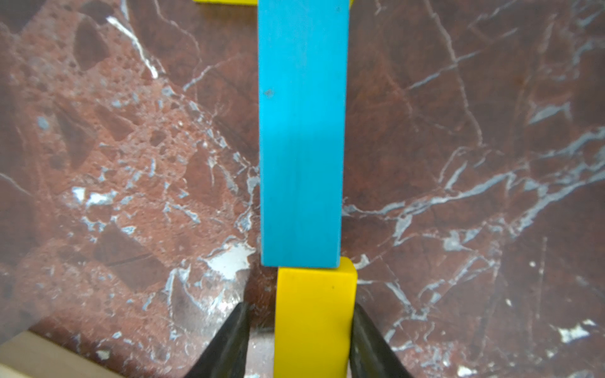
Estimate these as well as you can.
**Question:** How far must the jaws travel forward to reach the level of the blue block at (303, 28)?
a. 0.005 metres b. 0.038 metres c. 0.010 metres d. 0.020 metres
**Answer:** d.

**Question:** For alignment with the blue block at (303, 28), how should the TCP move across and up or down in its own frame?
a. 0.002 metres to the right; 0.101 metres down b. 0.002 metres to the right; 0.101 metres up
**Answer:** b.

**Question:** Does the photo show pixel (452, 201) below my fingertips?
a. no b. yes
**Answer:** a.

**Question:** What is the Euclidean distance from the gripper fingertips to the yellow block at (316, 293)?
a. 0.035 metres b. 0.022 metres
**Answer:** b.

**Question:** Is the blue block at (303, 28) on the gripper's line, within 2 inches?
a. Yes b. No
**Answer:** b.

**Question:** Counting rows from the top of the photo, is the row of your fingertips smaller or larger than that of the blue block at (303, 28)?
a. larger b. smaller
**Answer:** a.

